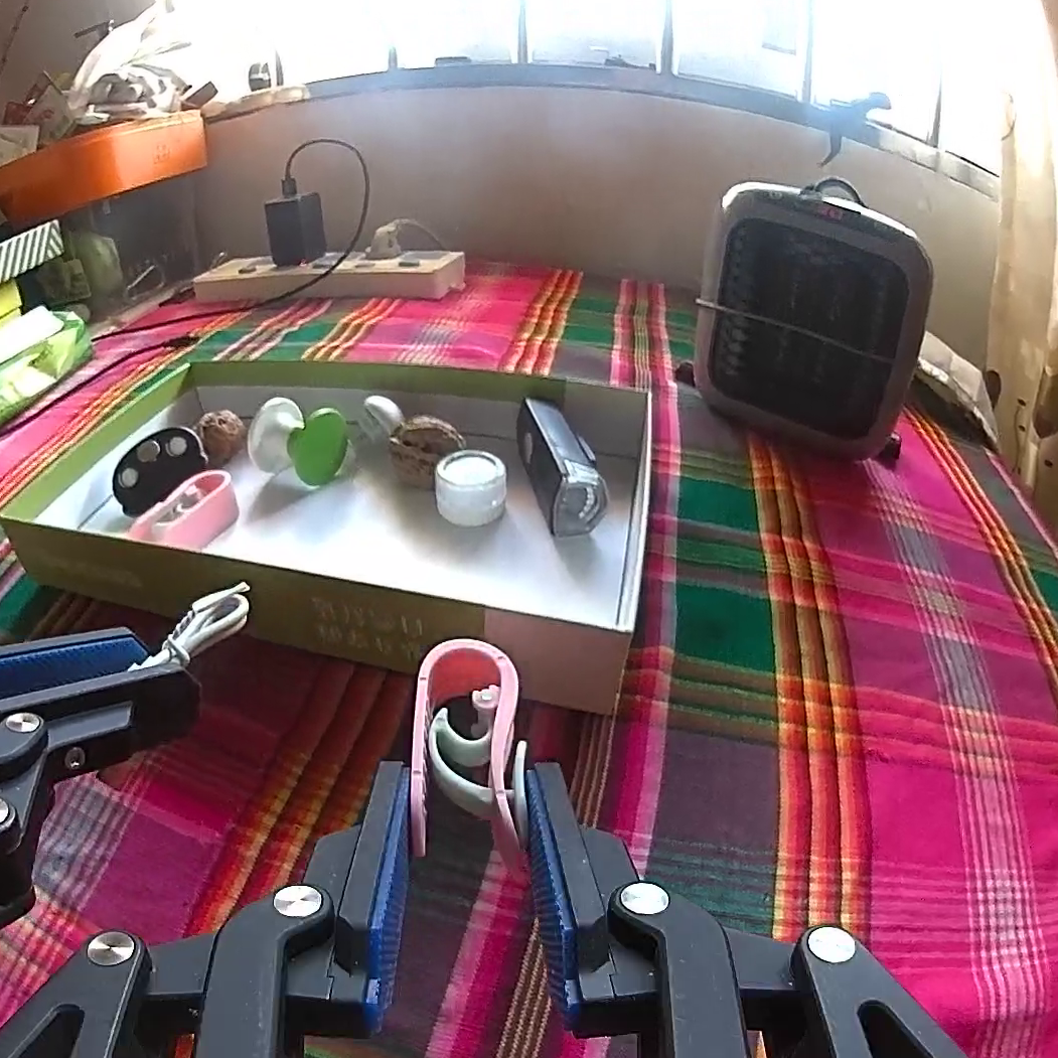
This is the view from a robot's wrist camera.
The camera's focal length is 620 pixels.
If the robot picked up the box located at (373, 584), it would carry it to the small heater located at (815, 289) by moving it to the right in the frame.
Left/right direction to push the small heater to the white cap located at (468, 479): left.
Pushing the white cap located at (468, 479) to the pink clip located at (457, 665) moves it, in depth from the camera, closer
Vertical direction of the small heater from the pink clip in the frame: up
Moving the pink clip over to the small heater requires a horizontal shift in the frame to the right.
The way the small heater must go, vertically in the frame, to land at the white cap located at (468, 479) is down.
